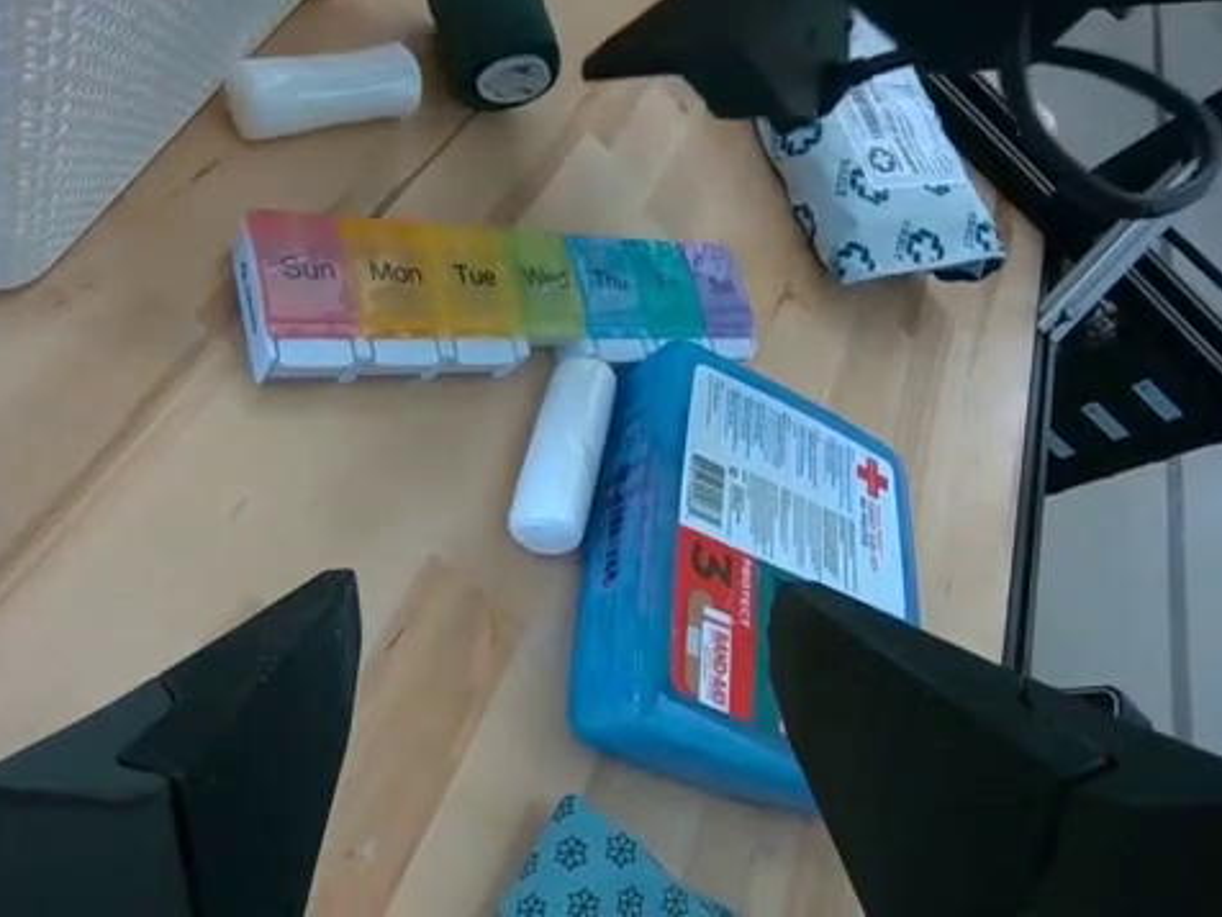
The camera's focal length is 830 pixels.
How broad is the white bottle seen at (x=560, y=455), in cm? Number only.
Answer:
2.7
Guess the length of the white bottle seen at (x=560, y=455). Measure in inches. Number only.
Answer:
3.2
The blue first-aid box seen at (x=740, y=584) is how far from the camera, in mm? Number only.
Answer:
287
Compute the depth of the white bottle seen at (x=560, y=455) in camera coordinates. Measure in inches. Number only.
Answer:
11.8
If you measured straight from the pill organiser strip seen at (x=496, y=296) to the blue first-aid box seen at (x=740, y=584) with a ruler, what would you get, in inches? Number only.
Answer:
5.4
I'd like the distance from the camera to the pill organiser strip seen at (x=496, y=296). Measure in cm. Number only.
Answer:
31.2
